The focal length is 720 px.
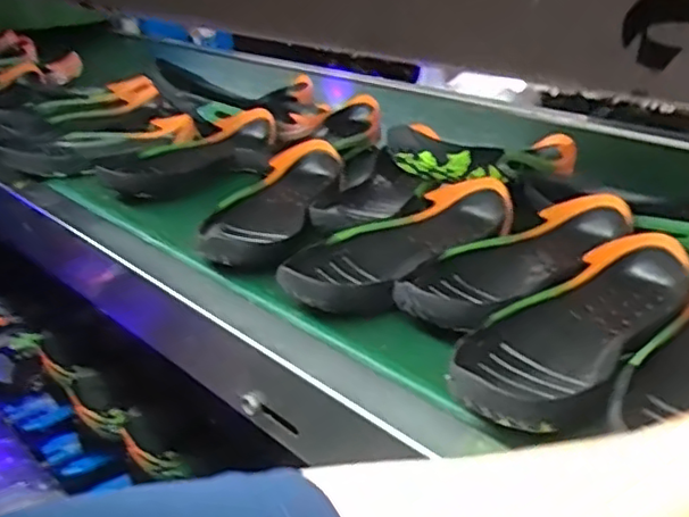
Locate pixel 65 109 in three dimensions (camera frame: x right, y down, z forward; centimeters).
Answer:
(-39.3, -21.0, 101.4)

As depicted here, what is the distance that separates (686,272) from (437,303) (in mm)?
189

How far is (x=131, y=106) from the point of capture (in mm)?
1055

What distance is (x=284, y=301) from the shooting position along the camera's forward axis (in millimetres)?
577

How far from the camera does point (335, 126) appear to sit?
94.9cm

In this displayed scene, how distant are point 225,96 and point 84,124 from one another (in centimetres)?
20.8

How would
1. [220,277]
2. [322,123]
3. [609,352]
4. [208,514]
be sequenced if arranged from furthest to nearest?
[322,123] → [220,277] → [609,352] → [208,514]

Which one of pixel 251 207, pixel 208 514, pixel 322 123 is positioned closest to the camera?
pixel 208 514

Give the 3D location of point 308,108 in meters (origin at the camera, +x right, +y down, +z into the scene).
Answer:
(-0.049, -0.205, 0.979)

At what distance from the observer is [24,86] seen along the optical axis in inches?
43.80

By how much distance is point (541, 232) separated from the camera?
63.6cm

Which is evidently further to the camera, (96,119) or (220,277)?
(96,119)

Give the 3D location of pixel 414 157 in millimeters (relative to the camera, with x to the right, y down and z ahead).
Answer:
(66, -95, 671)

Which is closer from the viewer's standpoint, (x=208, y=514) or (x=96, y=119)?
(x=208, y=514)

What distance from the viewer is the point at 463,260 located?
58.8cm

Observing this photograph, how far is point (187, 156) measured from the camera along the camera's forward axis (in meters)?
0.844

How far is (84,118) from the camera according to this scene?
98.7cm

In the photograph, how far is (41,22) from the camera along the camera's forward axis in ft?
5.110

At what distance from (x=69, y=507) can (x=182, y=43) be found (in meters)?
1.512

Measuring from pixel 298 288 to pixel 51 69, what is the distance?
35.06 inches

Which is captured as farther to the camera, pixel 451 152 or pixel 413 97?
pixel 413 97

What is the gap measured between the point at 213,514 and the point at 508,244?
444 millimetres

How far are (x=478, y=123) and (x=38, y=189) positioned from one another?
2.286ft
